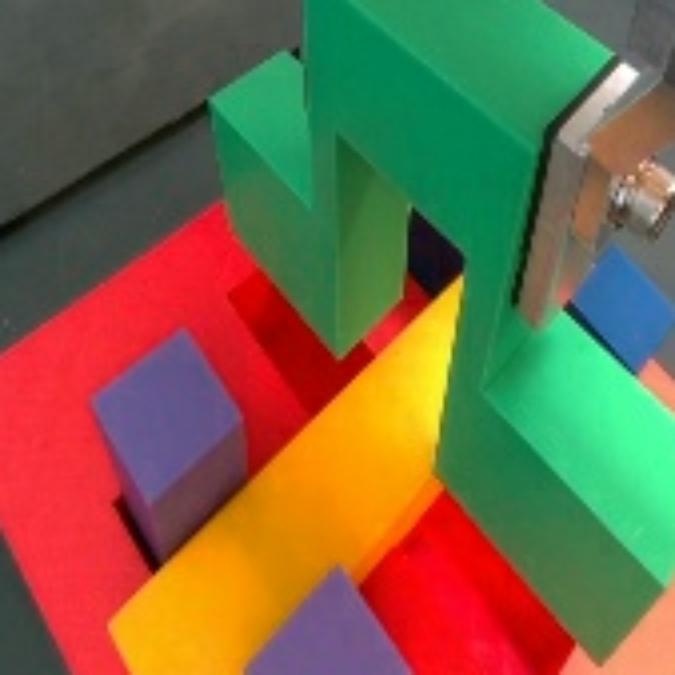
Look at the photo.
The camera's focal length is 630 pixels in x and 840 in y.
[INFO] the long yellow bar at x=317, y=529 distance from viewpoint: 19cm
[INFO] the surface at x=497, y=385 behind the surface at x=589, y=145 (depth): 5cm
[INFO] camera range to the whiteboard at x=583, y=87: Whiteboard not found
[INFO] camera depth of the surface at x=633, y=453: 14cm
